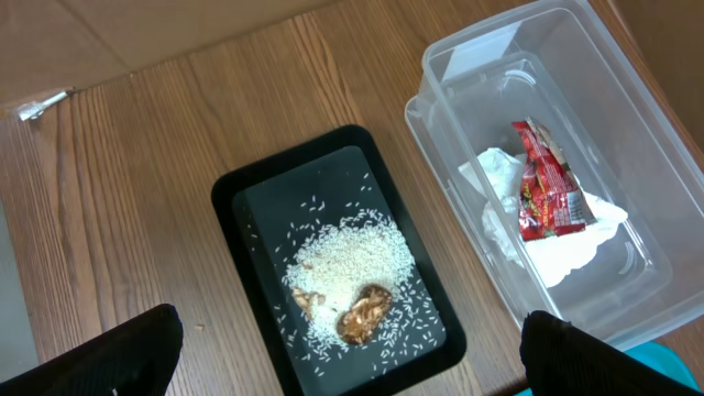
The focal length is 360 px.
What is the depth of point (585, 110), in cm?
41.7
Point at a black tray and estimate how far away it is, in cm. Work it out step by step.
Location: (326, 168)
Endpoints: (252, 306), (419, 239)
Size in pixels = sqrt((419 - 252)^2 + (306 - 239)^2) = 180 px
Real size: about 20.0 cm
Distance from the camera = focal length * real size / size in pixels = 360 * 20.0 / 180 = 40.0 cm
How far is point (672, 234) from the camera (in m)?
0.382
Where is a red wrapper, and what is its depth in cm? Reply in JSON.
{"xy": [553, 210], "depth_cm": 35.9}
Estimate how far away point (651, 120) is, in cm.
34.7
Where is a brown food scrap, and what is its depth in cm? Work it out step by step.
Location: (358, 323)
Endpoints: (346, 342), (383, 287)
Size in pixels = sqrt((383 - 346)^2 + (342 - 287)^2) = 66 px
Real size: about 7.0 cm
Distance from the camera = focal length * real size / size in pixels = 360 * 7.0 / 66 = 38.2 cm
